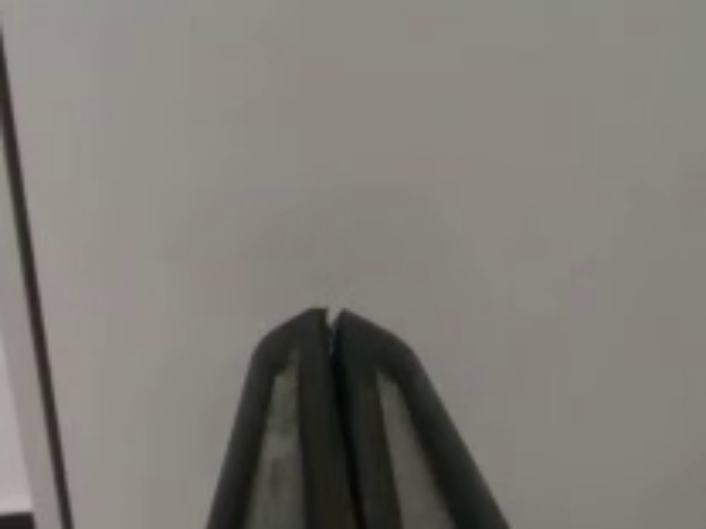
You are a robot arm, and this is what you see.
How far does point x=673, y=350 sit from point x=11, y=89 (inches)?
8
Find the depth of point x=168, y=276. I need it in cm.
28
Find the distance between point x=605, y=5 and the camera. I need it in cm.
27
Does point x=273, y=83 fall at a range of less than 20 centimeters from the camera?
No
